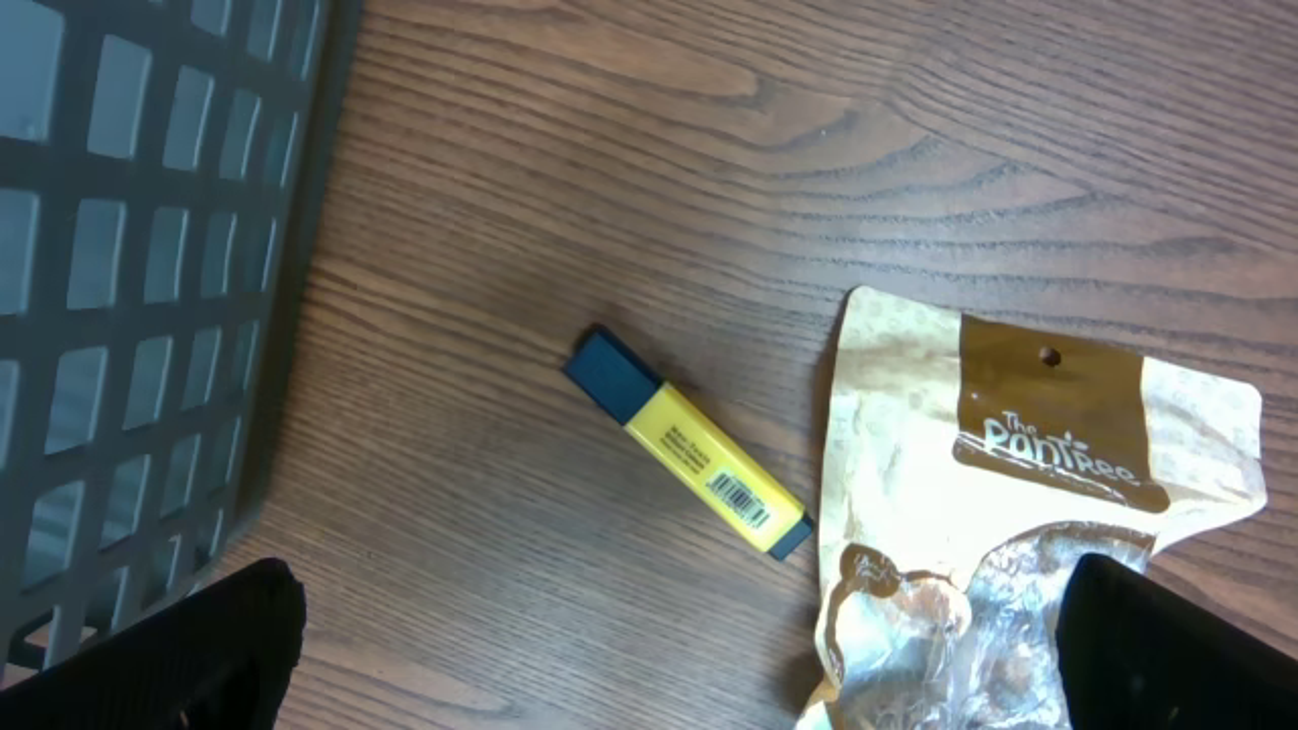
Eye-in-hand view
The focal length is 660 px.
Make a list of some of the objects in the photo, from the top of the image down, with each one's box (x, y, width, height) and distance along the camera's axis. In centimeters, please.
gray plastic basket: [0, 0, 345, 683]; 16.2 cm
white plastic snack bag: [797, 288, 469, 442]; 22.6 cm

